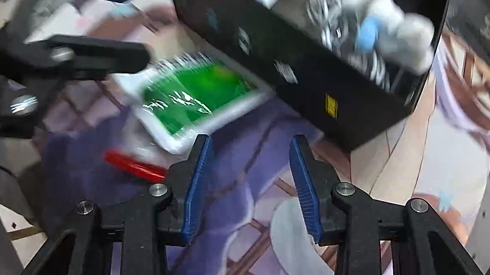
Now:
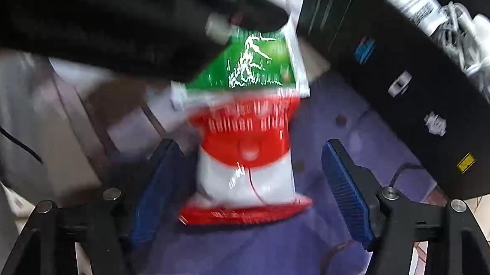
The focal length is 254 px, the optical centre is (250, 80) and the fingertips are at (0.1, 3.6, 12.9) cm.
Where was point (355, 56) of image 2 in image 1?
[211, 25]
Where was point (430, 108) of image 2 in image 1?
[273, 57]
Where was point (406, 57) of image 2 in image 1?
[236, 15]
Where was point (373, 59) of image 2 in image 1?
[220, 24]
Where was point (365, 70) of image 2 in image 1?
[221, 35]
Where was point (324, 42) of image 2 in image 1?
[191, 20]
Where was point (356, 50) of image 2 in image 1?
[208, 20]
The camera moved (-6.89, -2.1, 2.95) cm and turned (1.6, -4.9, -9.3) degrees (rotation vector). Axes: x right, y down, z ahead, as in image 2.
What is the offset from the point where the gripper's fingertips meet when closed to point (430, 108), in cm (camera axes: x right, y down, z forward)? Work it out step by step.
In image 1: (273, 57)
Lens distortion: too large to triangulate
Depth ≈ 11.0 cm
Right of the camera ≈ 9.6 cm
Down from the camera ≈ 1.5 cm
Offset = (right, down, depth) − fingertips = (9.6, 1.5, 11.0) − (0.1, 3.6, 12.9) = (9.5, -2.1, -1.9) cm
Is that point where the fingertips would close? no
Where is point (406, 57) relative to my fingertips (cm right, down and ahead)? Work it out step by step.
In image 1: (236, 15)
Lens distortion: too large to triangulate
Depth ≈ 11.0 cm
Right of the camera ≈ 7.8 cm
Down from the camera ≈ -1.2 cm
Offset = (right, down, depth) − fingertips = (7.8, -1.2, 11.0) − (0.1, 3.6, 12.9) = (7.7, -4.8, -1.9) cm
Is that point where the fingertips would close? no
